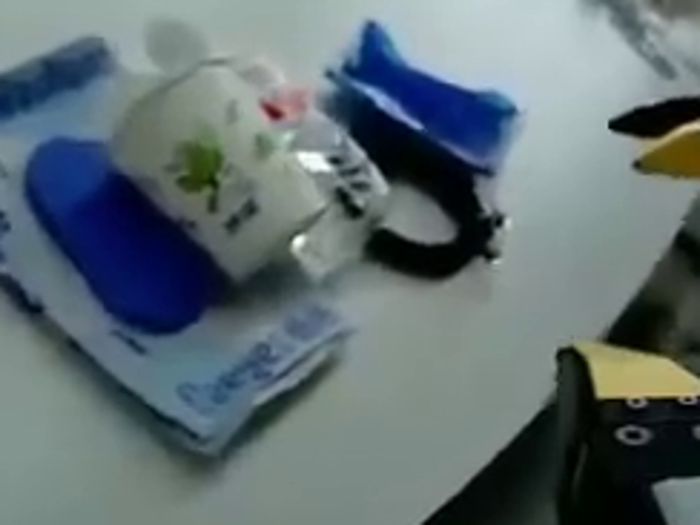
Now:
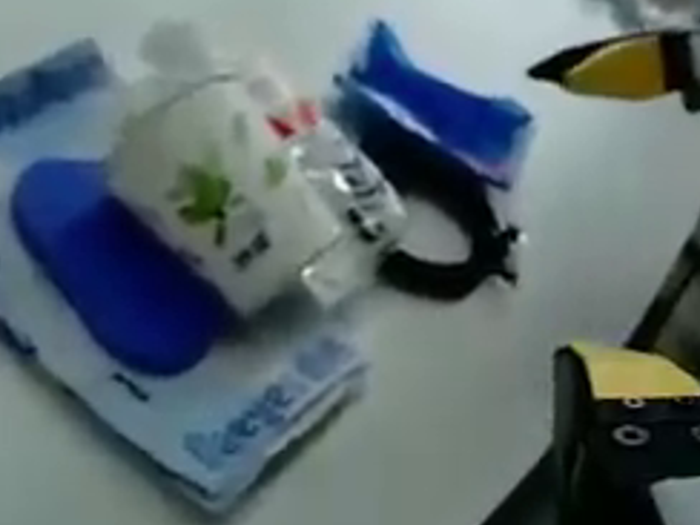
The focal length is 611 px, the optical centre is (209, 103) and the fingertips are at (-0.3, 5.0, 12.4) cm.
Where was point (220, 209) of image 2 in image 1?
[214, 177]
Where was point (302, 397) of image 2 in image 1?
[289, 355]
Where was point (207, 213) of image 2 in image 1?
[202, 182]
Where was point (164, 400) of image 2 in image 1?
[161, 353]
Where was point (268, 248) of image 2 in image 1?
[256, 213]
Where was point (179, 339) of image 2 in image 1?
[175, 301]
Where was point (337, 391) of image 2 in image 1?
[321, 352]
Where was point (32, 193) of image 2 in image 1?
[44, 169]
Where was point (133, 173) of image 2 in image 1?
[135, 150]
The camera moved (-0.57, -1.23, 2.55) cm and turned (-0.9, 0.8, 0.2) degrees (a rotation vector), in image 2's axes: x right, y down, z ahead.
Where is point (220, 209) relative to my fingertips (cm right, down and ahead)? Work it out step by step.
Match in image 1: (214, 177)
Lens distortion: small
Without the rotation = (214, 177) rotated by (0.9, -0.8, -0.2) degrees = (206, 167)
Parallax in y = 167 - 209 = -42 px
Pixels from centre = 167 - 103 = 64 px
Depth = (focal length × move down - pixels from centre × move ahead) / parallax = (611 × (-1.23) - 64 × 2.55) / (-42) = (-751.53 - 163.2) / (-42) = -914.73 / (-42) = 21.8 cm
Right of the camera = (x - centre x) × depth / focal length = (220 - 209) × 21.8 / 611 = 0.4 cm
Down from the camera = (y - centre y) × depth / focal length = (209 - 103) × 21.8 / 611 = 3.8 cm
Offset = (right, down, depth) - fingertips = (0.4, 3.8, 21.8) - (-0.3, 5.0, 12.4) = (0.7, -1.2, 9.4) cm
If I closed now, would that point be between the fingertips? no
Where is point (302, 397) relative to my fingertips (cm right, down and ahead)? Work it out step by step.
Match in image 1: (289, 355)
Lens distortion: too large to triangulate
Depth ≈ 21.6 cm
Right of the camera ≈ 3.6 cm
Down from the camera ≈ 11.4 cm
Offset = (right, down, depth) - fingertips = (3.6, 11.4, 21.6) - (-0.3, 5.0, 12.4) = (3.9, 6.4, 9.2) cm
If I closed now, would that point be between the fingertips? no
